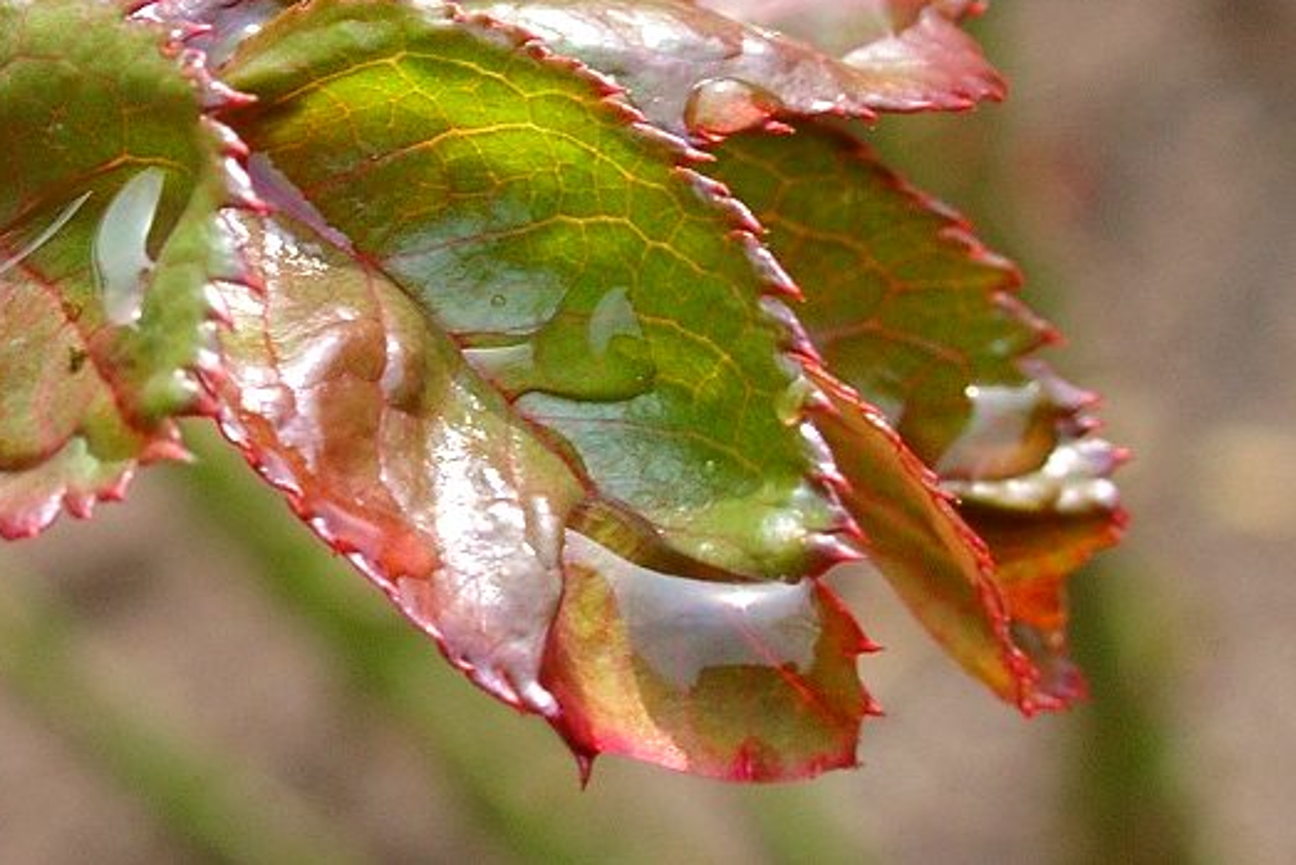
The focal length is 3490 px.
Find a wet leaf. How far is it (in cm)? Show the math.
Pixel: (536, 387)
Edge pixels: (283, 16), (796, 774)
Span in the image = √((796 - 283)² + (774 - 16)²) = 915 px
True span ≈ 3.2 cm
Distance from the camera = focal length × true span / span in the image = 3490 × 3.2 / 915 = 12.2 cm
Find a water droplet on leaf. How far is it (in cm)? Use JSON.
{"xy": [127, 246], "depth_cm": 12.3}
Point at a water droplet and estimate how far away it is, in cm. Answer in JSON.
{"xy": [702, 615], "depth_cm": 12.2}
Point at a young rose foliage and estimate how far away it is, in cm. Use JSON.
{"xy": [395, 149], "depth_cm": 12.5}
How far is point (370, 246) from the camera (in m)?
0.12
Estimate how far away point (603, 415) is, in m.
0.12
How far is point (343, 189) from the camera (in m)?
0.12
